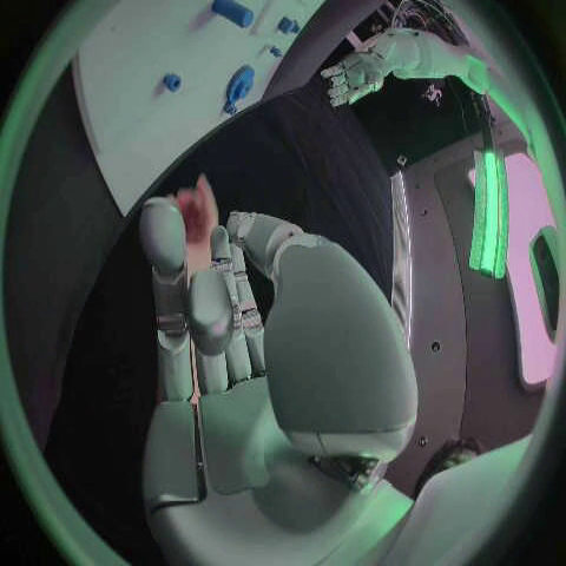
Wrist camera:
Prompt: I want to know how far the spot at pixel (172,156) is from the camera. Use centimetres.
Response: Approximately 18.9 cm

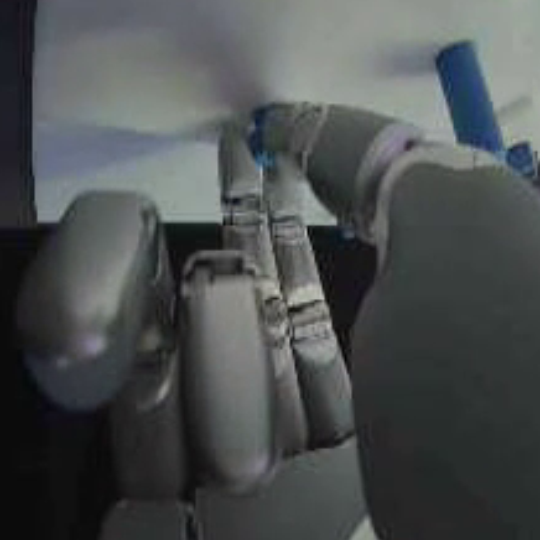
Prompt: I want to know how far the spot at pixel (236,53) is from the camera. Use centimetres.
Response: Approximately 10.3 cm

